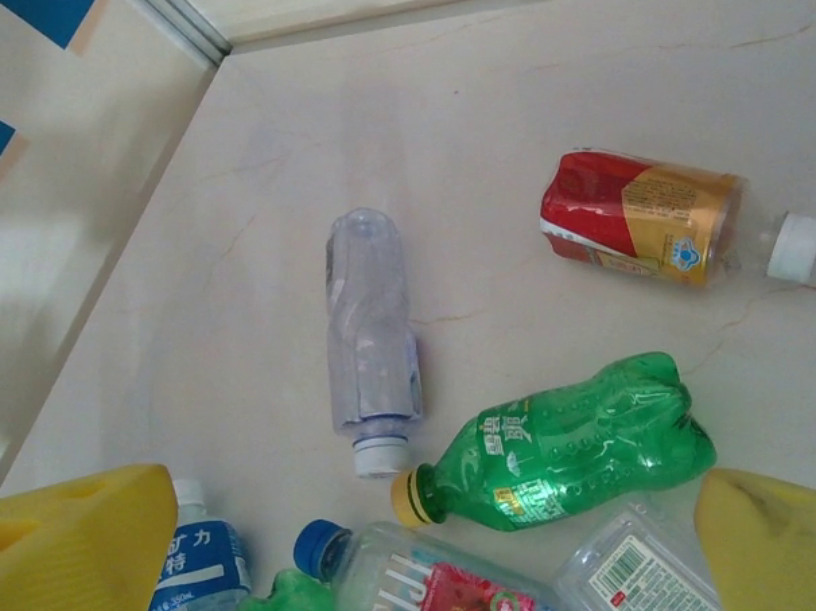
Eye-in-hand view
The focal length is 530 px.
Query: Of the left or right border of the picture, which does the green bottle at pixel (x=581, y=446) sit away from?
Result: left
Query: A scanner reads this picture one horizontal line at a time, beginning with the top line. Which of the red-and-gold bottle at pixel (x=640, y=221) or the green bottle at pixel (x=581, y=446) does it reach first?
Result: the red-and-gold bottle
Query: Suppose the image is mirrored top-to-bottom; is the green bottle at pixel (x=581, y=446) then positioned lower in it than the red-and-gold bottle at pixel (x=640, y=221)?
Result: no
